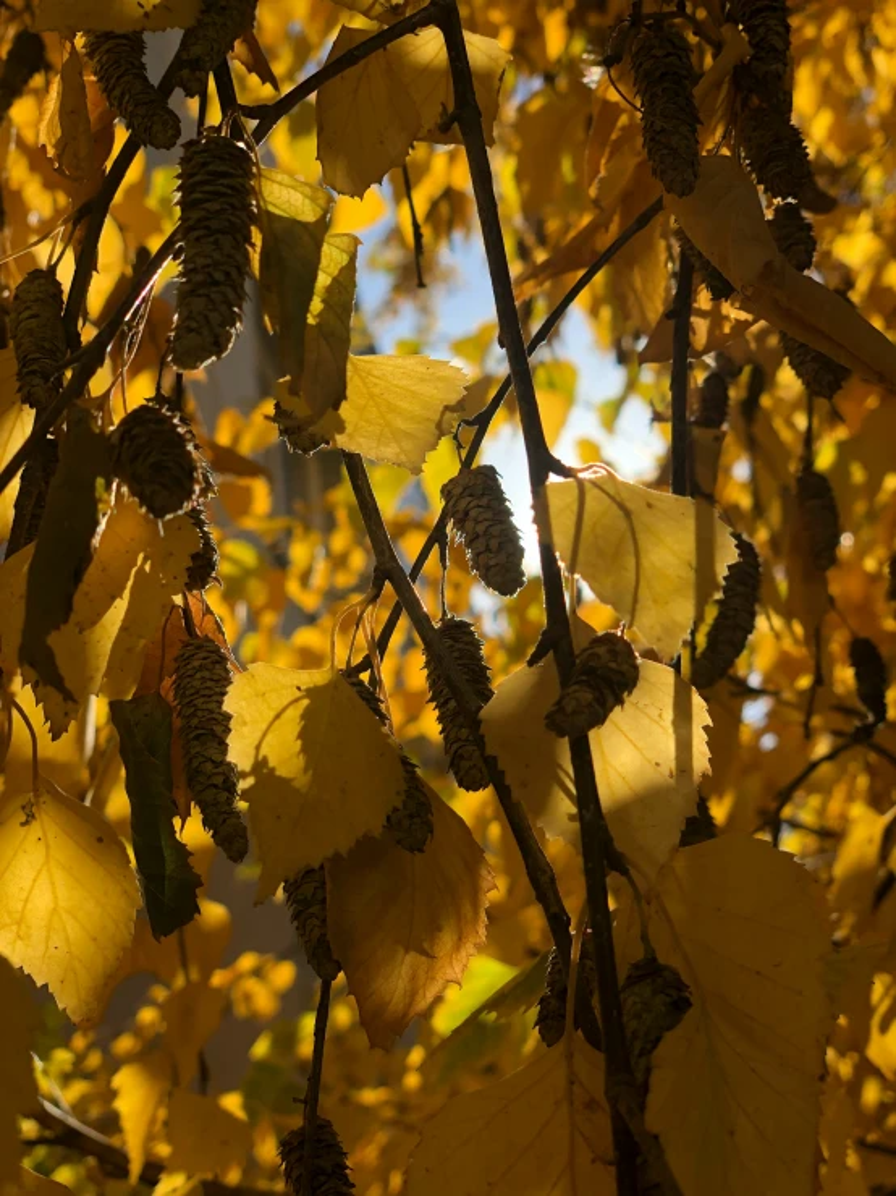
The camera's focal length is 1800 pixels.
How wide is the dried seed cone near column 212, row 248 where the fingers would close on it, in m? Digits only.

0.009

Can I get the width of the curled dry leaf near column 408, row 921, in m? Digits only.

0.023

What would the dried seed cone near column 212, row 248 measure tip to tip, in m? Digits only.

0.029

